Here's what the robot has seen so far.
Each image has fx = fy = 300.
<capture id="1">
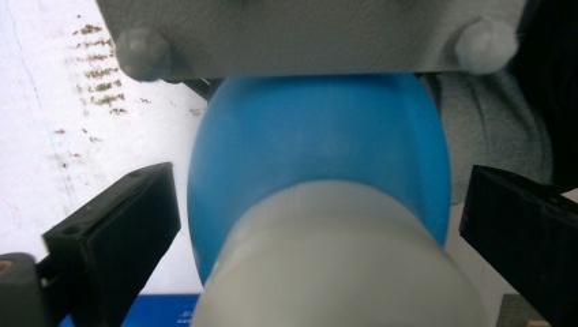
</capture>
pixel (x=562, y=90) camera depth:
286mm
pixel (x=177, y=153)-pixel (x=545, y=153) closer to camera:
pixel (x=177, y=153)
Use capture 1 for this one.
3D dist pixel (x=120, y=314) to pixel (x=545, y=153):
425mm
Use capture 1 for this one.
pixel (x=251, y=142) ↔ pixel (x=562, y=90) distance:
353mm
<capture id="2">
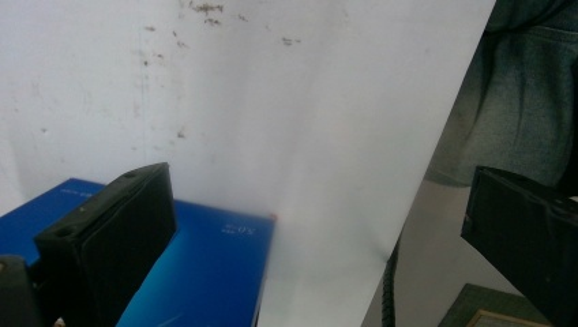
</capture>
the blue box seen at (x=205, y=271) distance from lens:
261mm
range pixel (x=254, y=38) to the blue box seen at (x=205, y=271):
212mm
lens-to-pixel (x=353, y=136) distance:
293mm
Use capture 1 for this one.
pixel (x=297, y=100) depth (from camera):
71mm
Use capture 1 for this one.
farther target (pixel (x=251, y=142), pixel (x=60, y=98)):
pixel (x=60, y=98)
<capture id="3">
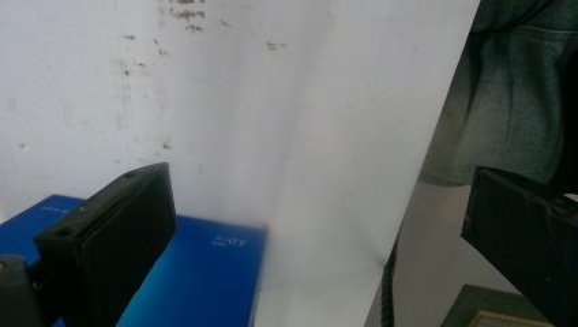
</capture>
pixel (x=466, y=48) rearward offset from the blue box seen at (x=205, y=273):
133mm
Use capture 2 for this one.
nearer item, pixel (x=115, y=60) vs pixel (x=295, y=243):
pixel (x=115, y=60)
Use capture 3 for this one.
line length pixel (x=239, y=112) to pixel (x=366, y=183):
144mm
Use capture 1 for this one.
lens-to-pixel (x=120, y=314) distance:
80mm
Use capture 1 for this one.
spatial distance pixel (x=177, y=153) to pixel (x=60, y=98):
108mm
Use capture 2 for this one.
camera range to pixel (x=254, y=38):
264mm
